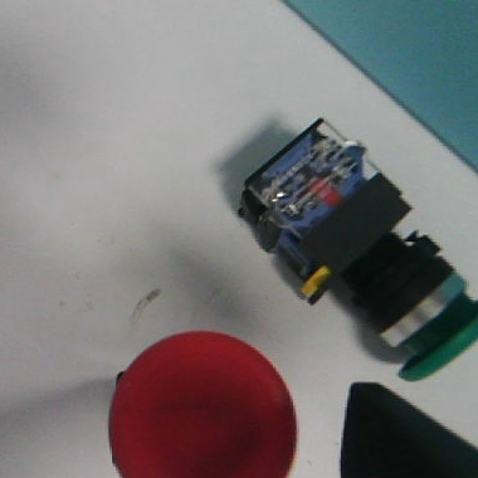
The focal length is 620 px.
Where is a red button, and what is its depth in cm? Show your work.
Pixel: (201, 422)
Opposite edges: (110, 429), (296, 429)
Span in the image = 296 − 110 = 186 px
Physical span ≈ 3.9 cm
Depth = focal length × physical span / span in the image = 620 × 3.9 / 186 = 13.0 cm
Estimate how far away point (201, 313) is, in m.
0.204
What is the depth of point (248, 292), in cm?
20.5
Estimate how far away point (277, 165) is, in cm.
18.6
